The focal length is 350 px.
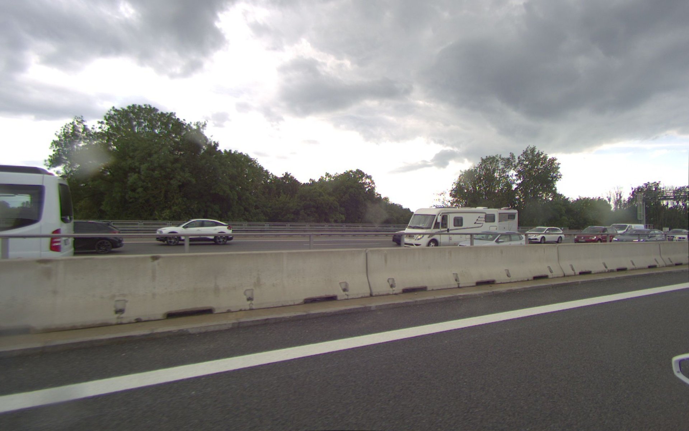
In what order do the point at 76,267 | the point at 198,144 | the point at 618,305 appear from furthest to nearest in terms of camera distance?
the point at 198,144
the point at 618,305
the point at 76,267

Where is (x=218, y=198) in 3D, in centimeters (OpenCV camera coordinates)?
(-2053, -295, 5613)

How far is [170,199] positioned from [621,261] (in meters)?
45.9

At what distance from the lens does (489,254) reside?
8173mm

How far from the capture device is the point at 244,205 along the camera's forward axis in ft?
177

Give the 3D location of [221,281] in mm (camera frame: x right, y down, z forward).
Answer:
(-1874, 901, 5281)

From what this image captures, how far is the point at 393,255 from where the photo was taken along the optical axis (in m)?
6.86

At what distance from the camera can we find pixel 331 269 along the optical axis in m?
6.16

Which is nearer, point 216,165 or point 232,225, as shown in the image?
point 232,225

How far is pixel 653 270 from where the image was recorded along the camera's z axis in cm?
1066

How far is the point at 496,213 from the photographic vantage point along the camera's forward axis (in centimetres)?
2307

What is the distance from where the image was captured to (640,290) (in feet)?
25.4

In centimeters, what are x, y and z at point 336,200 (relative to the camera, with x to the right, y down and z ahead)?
(-237, -358, 7504)

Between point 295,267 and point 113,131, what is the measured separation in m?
54.2

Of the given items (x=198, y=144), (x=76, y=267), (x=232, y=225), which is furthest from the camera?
(x=198, y=144)

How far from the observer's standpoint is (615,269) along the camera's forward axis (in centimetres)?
1029

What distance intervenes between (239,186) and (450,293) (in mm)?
49377

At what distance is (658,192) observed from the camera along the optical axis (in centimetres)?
6558

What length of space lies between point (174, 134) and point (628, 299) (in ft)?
153

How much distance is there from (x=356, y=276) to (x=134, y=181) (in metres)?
44.9

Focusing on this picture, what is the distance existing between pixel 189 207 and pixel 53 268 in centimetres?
4538

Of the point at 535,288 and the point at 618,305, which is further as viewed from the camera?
the point at 535,288
